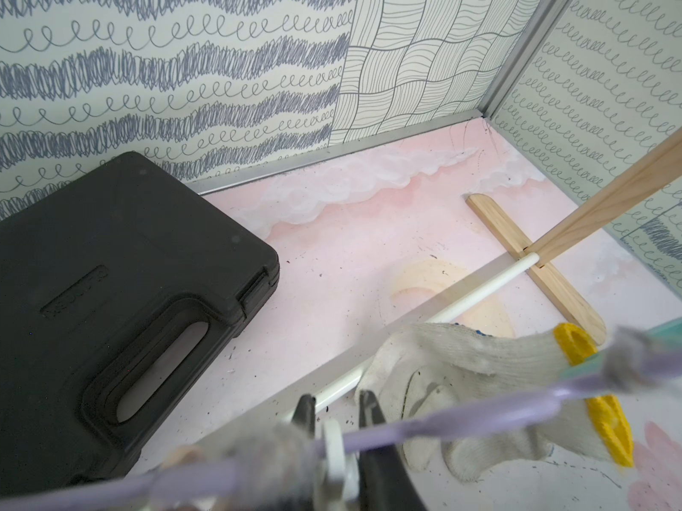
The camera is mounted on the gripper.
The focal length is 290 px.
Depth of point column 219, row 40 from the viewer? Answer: 26.2 centimeters
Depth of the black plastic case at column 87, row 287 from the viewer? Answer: 20.2 centimeters
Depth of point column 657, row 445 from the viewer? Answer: 30.2 centimeters
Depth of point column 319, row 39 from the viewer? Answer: 31.3 centimeters
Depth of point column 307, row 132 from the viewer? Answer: 40.8 centimeters
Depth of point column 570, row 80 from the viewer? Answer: 49.8 centimeters
